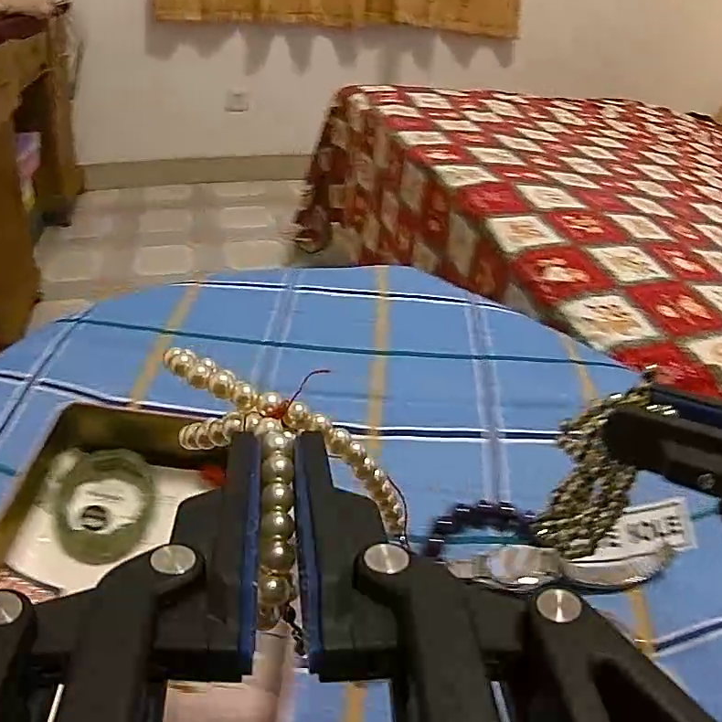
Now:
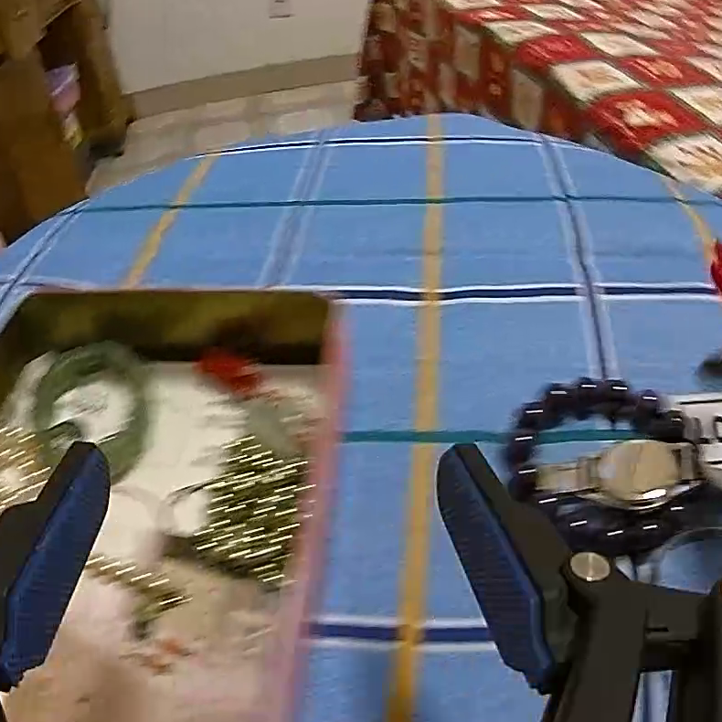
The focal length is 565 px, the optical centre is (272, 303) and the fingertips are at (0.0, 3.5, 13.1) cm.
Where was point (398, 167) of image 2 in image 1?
[353, 319]
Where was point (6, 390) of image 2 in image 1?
[43, 476]
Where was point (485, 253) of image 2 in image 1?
[416, 400]
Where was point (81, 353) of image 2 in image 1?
[104, 455]
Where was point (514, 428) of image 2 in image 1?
[429, 533]
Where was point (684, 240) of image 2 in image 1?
[572, 395]
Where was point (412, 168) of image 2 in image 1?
[364, 321]
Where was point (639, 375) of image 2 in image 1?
[523, 499]
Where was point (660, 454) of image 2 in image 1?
[532, 555]
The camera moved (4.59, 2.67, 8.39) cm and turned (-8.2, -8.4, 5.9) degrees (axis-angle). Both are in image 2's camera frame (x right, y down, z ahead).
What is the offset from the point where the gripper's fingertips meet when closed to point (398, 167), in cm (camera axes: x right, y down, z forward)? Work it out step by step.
In image 1: (353, 319)
Lens distortion: too large to triangulate
Estimated depth ≈ 34.8 cm
Right of the camera ≈ 8.1 cm
Down from the camera ≈ -8.7 cm
Offset = (right, down, depth) - fingertips = (8.1, -8.7, 34.8) - (0.0, 3.5, 13.1) = (8.1, -12.2, 21.7) cm
If I closed now, would that point be between the fingertips? no
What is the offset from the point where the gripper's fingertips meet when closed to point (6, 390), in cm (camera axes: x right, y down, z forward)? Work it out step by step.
In image 1: (43, 476)
Lens distortion: large, but it mostly cancels out here
With the camera's turn undone = (43, 476) rotated by (8.2, 8.4, -5.9) degrees = (154, 402)
Disparity in x = 154 - 6 = 148 px
Pixels from centre = 154 - 272 = -118 px
Depth = (focal length · move right - pixels from centre · move ahead) / disparity = (565 · 4.59 - (-118) · 8.39) / 148 = (2593.35 - (-990.02)) / 148 = 3583.37 / 148 = 24.2 cm
Right of the camera ≈ -12.5 cm
Down from the camera ≈ 4.1 cm
Offset = (right, down, depth) - fingertips = (-12.5, 4.1, 24.2) - (0.0, 3.5, 13.1) = (-12.5, 0.6, 11.1) cm
If I closed now, would that point be between the fingertips? no
